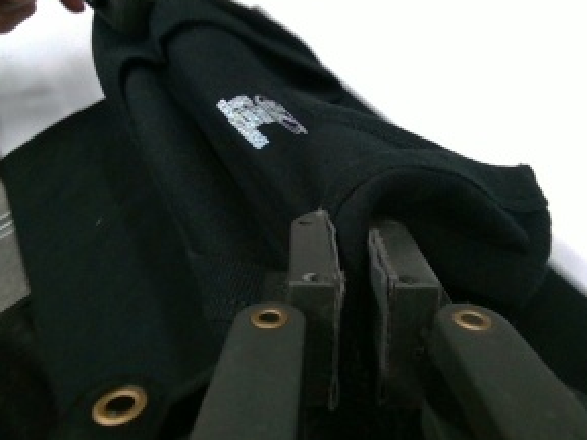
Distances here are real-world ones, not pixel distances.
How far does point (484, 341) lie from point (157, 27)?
0.18 meters

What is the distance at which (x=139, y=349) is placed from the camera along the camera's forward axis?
7.84 inches

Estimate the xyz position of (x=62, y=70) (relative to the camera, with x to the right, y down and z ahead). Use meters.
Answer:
(-0.182, -0.118, 0.347)

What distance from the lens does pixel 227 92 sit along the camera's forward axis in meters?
0.17

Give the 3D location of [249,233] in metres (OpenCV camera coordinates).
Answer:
(-0.012, 0.004, 0.125)

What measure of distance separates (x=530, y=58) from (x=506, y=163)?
0.08m

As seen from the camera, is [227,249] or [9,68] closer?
[227,249]

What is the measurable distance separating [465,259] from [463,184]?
0.092 feet

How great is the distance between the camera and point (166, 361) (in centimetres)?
19.2

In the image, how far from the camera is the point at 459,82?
24.5cm

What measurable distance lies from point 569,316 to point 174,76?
18.2 centimetres

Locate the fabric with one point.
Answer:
(306,163)

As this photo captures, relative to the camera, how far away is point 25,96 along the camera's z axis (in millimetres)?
336

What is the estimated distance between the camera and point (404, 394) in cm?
7.8

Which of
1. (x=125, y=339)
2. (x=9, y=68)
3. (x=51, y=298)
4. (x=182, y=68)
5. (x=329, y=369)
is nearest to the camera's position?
(x=329, y=369)

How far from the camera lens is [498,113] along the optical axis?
226 millimetres

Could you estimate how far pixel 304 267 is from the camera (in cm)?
7.7

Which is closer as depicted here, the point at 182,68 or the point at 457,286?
the point at 457,286
